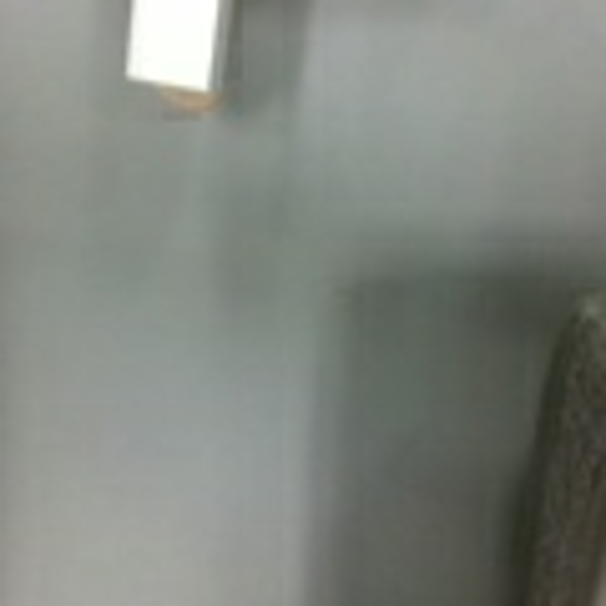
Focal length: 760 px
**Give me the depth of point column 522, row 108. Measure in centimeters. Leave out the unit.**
25.4

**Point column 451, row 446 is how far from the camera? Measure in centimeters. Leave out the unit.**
28.9

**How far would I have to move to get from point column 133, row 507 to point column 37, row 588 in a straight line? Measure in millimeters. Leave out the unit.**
53

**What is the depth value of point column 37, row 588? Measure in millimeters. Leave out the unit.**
307

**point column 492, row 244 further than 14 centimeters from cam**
yep

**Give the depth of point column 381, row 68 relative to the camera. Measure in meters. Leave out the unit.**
0.251

